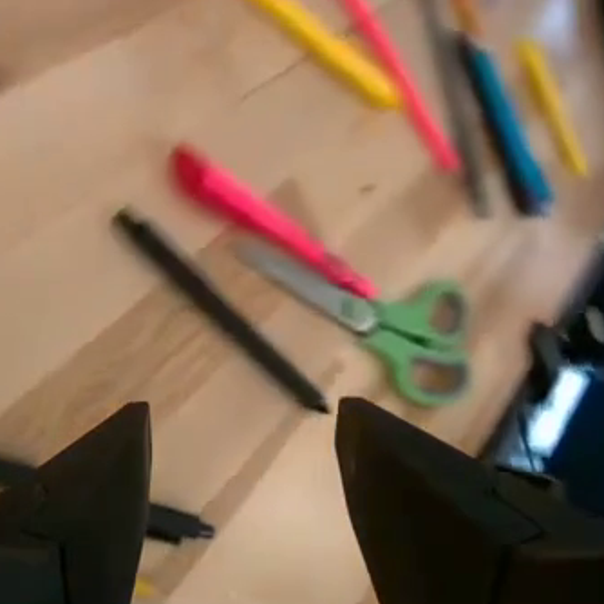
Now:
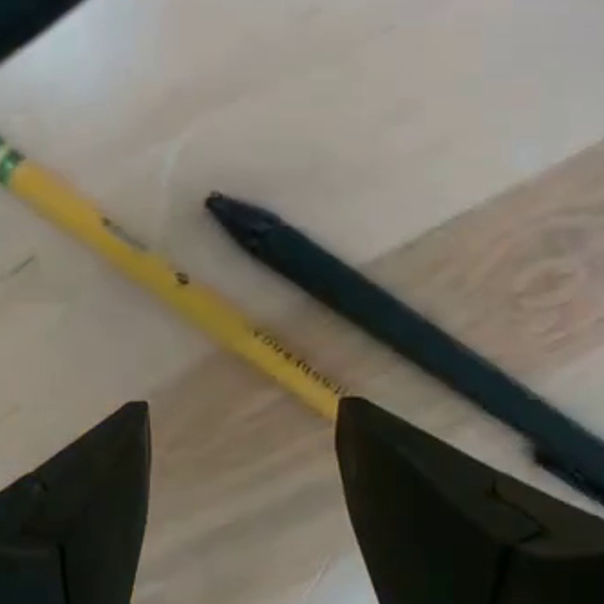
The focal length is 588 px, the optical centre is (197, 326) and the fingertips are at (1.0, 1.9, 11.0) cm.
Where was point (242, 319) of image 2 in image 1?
out of view
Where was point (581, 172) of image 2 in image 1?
[100, 347]
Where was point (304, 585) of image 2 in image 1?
out of view
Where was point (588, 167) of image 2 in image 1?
[104, 343]
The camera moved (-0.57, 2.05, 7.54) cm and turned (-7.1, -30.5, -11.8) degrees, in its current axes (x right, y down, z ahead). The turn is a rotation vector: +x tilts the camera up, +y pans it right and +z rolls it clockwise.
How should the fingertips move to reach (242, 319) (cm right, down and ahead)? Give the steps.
Match in image 1: out of view, so can't triangulate
Depth by eye ≈ 13.1 cm
Right of the camera = (x − centre x) × depth / focal length = (242 − 197) × 13.1 / 588 = 1.0 cm
Down from the camera = (y − centre y) × depth / focal length = (319 − 326) × 13.1 / 588 = -0.2 cm
Offset = (right, down, depth) − fingertips = (1.0, -0.2, 13.1) − (1.0, 1.9, 11.0) = (0.0, -2.1, 2.1) cm
Between the fingers? no
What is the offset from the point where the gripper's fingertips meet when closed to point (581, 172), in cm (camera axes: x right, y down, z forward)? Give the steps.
Match in image 1: (100, 347)
Lens distortion: small
Corrected for the turn = (100, 347) rotated by (7.1, 30.5, 11.8) degrees = (428, 285)
Parallax in x = 428 − 581 = -153 px
Pixels from centre = 428 − 197 = 231 px
Depth = (focal length × move right − pixels from centre × move ahead) / parallax = (588 × (-0.57) − 231 × 7.54) / (-153) = (-335.16 − 1741.74) / (-153) = -2076.9 / (-153) = 13.6 cm
Right of the camera = (x − centre x) × depth / focal length = (581 − 197) × 13.6 / 588 = 8.9 cm
Down from the camera = (y − centre y) × depth / focal length = (172 − 326) × 13.6 / 588 = -3.6 cm
Offset = (right, down, depth) − fingertips = (8.9, -3.6, 13.6) − (1.0, 1.9, 11.0) = (7.9, -5.5, 2.6) cm
Between the fingers? no
